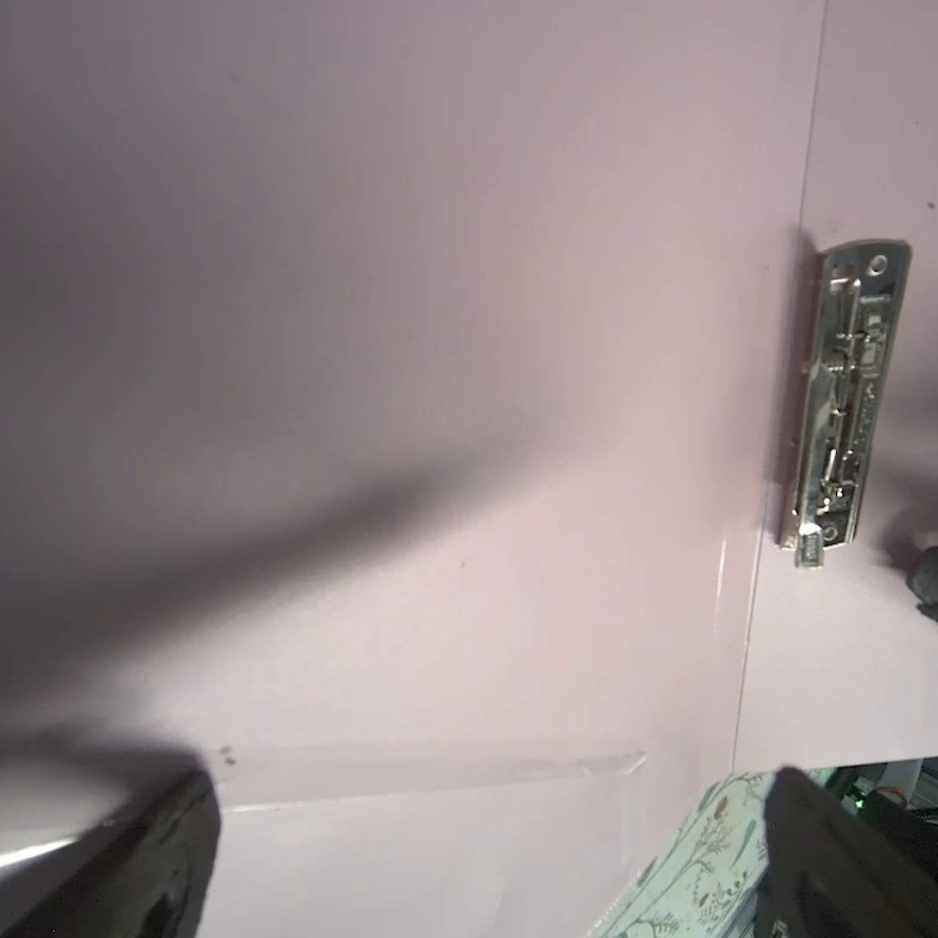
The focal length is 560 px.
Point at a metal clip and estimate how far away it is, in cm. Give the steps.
Pixel: (866, 266)
Opposite edges: (804, 567), (869, 241)
Span in the image = √((869 - 804)² + (567 - 241)²) = 332 px
Physical span ≈ 10.0 cm
Distance from the camera = focal length × physical span / span in the image = 560 × 10.0 / 332 = 16.9 cm
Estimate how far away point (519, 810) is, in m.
0.154
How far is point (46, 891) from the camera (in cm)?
8.4
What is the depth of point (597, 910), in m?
0.206
